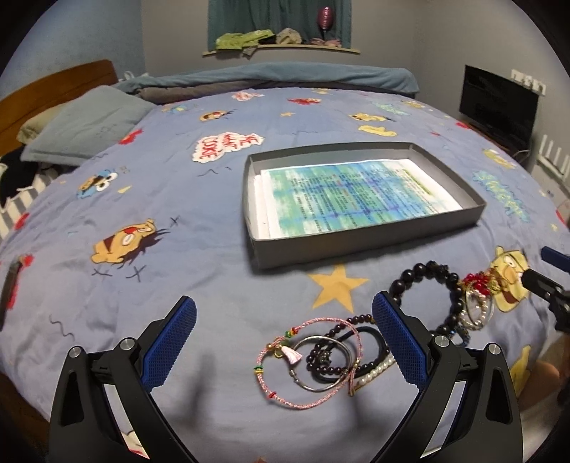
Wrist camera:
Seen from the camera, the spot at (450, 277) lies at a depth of 17 cm.
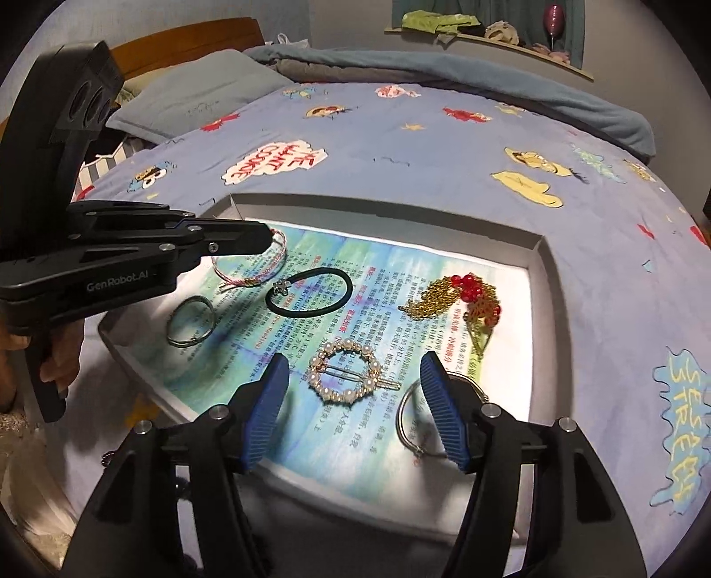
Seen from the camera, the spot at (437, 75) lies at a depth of 74 cm.
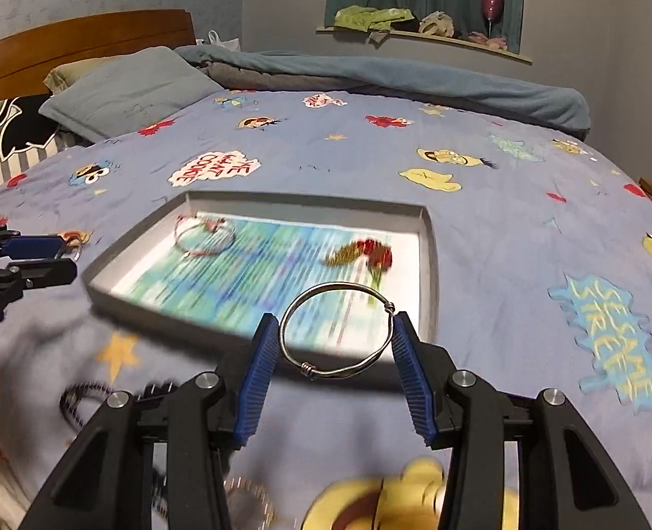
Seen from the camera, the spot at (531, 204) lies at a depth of 38 cm.
